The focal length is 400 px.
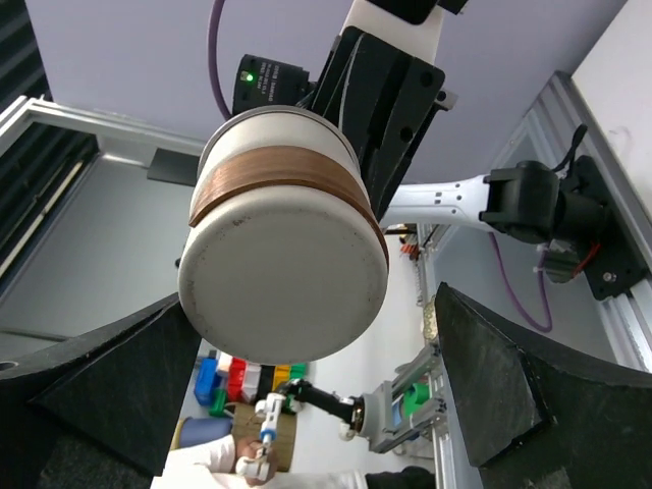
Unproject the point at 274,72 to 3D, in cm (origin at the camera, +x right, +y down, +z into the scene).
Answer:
(-4.4, -12.7, 29.7)

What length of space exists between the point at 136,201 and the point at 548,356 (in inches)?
137.88

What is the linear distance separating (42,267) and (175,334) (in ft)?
10.669

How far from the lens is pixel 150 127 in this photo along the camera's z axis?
31.19 inches

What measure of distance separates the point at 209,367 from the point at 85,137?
230.1 centimetres

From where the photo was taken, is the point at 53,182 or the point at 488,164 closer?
the point at 488,164

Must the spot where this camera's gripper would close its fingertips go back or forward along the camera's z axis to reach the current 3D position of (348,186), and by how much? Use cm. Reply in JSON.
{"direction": "back", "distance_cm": 2.5}

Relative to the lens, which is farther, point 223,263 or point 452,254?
point 452,254

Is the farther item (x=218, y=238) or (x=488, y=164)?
(x=488, y=164)

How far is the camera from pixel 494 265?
0.736 m

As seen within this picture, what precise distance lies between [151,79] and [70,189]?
2964 mm

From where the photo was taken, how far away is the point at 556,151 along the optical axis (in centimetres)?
61.8

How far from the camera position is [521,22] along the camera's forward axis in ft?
1.973

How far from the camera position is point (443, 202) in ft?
1.692

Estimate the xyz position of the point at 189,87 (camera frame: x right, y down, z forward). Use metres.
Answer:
(-0.262, -0.283, 0.724)

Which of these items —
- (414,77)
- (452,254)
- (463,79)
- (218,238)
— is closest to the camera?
(218,238)

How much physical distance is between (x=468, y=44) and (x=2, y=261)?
3.075 metres

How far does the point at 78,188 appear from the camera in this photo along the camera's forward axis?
10.311 ft

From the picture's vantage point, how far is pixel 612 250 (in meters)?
0.466

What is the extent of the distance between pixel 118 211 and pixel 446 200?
3157 mm

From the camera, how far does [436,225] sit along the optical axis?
1.062 m

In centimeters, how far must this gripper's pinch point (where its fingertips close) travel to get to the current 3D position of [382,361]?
237.6

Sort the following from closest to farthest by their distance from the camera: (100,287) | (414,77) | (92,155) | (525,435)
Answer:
(525,435), (414,77), (100,287), (92,155)

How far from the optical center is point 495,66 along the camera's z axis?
656 mm

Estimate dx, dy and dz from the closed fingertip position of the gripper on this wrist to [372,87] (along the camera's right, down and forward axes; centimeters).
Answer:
(2.6, -10.3, 6.7)

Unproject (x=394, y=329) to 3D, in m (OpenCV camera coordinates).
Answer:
(0.387, 0.554, 2.545)

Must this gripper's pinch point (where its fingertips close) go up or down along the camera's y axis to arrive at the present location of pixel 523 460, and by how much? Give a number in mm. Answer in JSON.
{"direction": "down", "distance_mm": 25}
